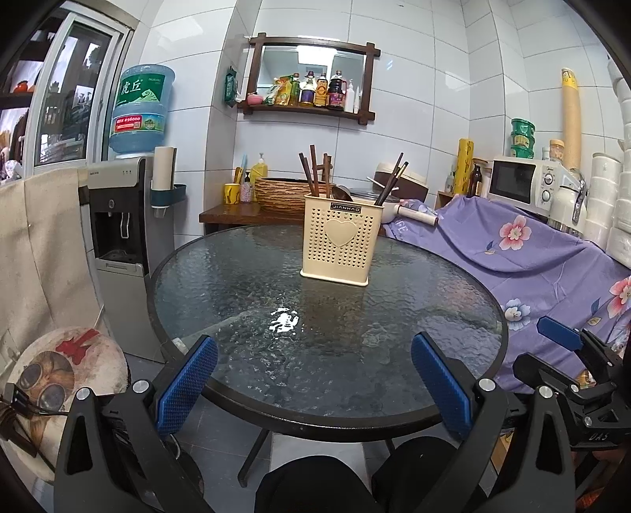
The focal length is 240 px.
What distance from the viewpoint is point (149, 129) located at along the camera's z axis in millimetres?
671

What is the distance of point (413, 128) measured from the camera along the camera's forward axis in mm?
1228

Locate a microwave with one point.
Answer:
(521, 182)

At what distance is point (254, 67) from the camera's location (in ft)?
3.39

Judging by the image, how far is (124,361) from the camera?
32.3cm

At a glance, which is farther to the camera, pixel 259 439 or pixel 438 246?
pixel 438 246

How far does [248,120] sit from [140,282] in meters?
1.04

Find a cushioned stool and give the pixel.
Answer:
(59, 379)

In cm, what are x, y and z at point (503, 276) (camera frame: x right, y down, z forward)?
(68.7, 4.1, 68.7)

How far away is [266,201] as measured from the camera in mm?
1004

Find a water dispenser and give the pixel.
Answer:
(118, 221)

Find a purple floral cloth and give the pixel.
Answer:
(544, 253)

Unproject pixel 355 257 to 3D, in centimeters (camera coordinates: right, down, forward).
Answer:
(7.5, -1.6, 44.3)

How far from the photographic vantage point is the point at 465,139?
1083 millimetres

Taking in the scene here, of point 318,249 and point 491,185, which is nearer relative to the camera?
point 318,249

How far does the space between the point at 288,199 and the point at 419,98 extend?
110.2cm

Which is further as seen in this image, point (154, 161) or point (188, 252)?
point (154, 161)

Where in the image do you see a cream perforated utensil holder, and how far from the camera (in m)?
[340,246], 0.438 m

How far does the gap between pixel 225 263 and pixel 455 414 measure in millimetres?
503

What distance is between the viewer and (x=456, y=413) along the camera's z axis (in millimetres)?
60

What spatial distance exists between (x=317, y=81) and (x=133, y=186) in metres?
1.07

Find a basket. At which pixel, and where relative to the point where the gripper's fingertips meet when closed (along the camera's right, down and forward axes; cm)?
(276, 193), offset (-16.0, -33.1, 83.4)

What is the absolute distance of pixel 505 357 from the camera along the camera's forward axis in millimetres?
540
